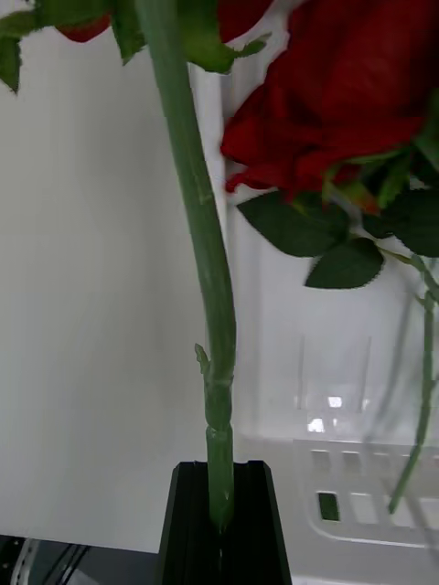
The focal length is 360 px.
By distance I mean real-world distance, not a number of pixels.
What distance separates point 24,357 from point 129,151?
0.22 metres

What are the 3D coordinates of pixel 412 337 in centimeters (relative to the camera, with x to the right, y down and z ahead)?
(15.1, 3.4, 27.3)

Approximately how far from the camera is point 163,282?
29.1 centimetres

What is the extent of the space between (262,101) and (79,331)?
23.8 centimetres

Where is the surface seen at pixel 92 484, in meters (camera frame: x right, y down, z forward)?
(-0.135, 0.211, 0.393)

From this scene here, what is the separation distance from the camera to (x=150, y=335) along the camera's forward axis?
311 millimetres

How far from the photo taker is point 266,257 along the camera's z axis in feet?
0.86

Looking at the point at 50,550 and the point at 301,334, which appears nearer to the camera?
the point at 301,334

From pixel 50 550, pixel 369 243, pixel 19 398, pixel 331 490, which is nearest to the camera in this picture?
pixel 369 243

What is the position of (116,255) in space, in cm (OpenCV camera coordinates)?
(-7.8, -3.1, 28.7)

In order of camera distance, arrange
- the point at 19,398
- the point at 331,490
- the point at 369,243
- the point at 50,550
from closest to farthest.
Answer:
the point at 369,243, the point at 331,490, the point at 19,398, the point at 50,550

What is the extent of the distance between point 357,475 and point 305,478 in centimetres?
4.2

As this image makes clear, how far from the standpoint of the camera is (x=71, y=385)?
343mm

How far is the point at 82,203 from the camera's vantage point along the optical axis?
0.28m

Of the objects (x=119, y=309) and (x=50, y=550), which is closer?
(x=119, y=309)

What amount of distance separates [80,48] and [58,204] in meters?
0.11

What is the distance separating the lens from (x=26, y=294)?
311 mm

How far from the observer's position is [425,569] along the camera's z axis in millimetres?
231

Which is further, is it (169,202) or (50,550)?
(50,550)

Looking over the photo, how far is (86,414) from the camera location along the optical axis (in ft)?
1.17

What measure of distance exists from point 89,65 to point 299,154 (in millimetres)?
169

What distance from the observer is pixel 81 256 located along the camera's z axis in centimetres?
29.1

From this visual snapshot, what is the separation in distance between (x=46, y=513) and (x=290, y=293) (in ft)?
1.30
